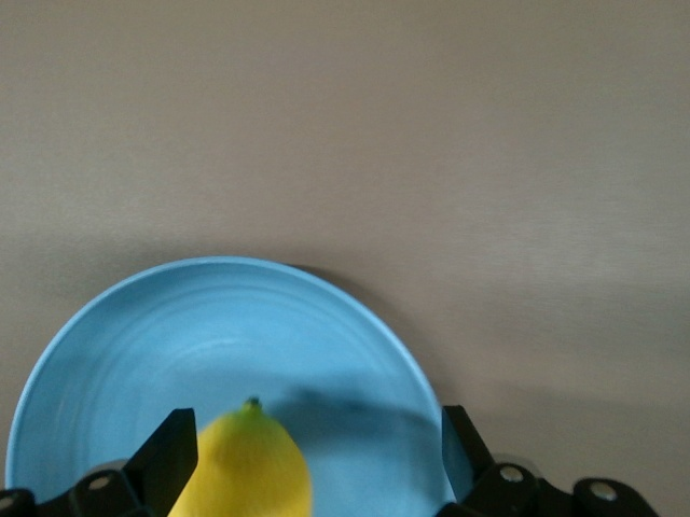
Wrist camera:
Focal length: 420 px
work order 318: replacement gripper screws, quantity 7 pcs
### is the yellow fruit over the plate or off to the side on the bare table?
plate

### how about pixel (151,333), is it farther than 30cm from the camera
no

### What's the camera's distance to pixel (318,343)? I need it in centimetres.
It's 18.7cm away.

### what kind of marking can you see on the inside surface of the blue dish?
it has faint curved rings running around it.

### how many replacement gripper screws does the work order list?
7 pcs

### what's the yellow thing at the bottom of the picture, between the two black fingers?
a lemon

